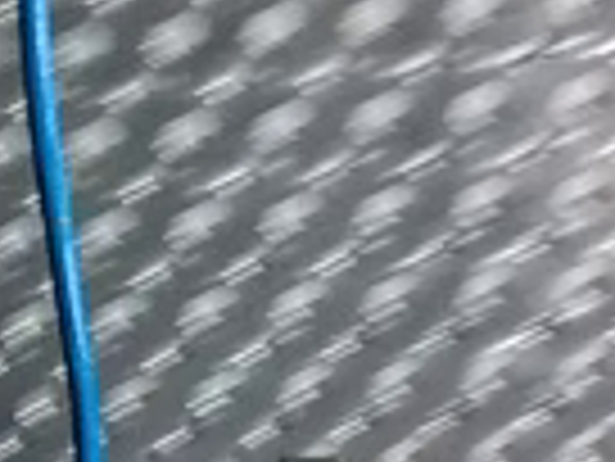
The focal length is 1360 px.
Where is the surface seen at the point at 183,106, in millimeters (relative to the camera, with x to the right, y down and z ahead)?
(-26, -26, 287)

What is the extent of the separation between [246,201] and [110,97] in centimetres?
3.6

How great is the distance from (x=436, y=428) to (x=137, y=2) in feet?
0.379

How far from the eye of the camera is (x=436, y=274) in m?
0.301

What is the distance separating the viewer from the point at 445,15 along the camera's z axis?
284 millimetres

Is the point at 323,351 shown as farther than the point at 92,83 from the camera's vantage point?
Yes

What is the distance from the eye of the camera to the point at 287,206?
0.966 ft

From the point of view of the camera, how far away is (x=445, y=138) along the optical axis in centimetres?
29.2

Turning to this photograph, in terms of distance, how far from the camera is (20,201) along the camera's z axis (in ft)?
0.954

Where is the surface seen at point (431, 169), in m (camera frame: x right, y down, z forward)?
(0.025, -0.012, 0.294)

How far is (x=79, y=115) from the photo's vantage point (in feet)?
0.938

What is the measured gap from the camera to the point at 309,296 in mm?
301

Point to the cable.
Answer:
[47,142]

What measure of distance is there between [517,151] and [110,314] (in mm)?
93

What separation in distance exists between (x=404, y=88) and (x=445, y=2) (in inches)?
0.72

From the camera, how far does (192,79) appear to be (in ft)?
0.935
